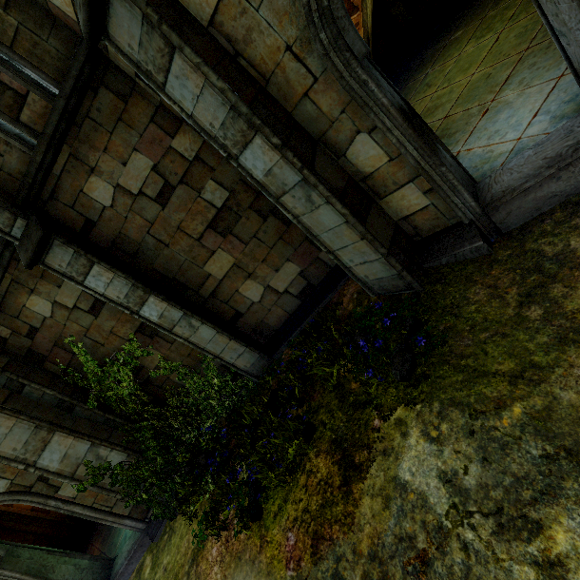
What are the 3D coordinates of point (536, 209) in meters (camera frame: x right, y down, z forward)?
(3.26, -1.07, 4.05)

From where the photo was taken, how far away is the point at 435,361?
384cm

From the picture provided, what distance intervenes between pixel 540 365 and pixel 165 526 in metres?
8.69

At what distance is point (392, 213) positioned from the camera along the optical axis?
4654 millimetres

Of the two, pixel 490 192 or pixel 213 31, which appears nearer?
pixel 213 31

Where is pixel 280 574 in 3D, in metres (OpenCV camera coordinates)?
(-0.12, 3.71, 4.05)

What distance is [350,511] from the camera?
372 centimetres

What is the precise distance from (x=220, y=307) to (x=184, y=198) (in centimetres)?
246

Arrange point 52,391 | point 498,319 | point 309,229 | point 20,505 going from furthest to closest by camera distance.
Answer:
point 20,505 → point 52,391 → point 309,229 → point 498,319

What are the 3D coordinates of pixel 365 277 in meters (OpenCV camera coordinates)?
(1.24, -0.22, 5.05)

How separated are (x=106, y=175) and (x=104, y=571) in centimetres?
967

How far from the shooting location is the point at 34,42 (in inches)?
181

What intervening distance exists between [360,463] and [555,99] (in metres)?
5.89

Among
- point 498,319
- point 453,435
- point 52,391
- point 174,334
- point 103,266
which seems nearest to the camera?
point 453,435

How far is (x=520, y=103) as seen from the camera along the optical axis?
504 centimetres

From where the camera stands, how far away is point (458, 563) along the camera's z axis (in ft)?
8.82

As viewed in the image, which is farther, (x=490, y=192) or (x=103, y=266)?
(x=103, y=266)

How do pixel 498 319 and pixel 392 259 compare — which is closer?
pixel 498 319

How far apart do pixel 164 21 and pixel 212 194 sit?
9.49 ft

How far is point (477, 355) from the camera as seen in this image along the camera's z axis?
354cm

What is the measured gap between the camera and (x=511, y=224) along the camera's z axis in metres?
4.25

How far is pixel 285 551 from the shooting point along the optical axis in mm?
4164

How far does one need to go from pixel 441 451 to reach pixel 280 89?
4545 millimetres
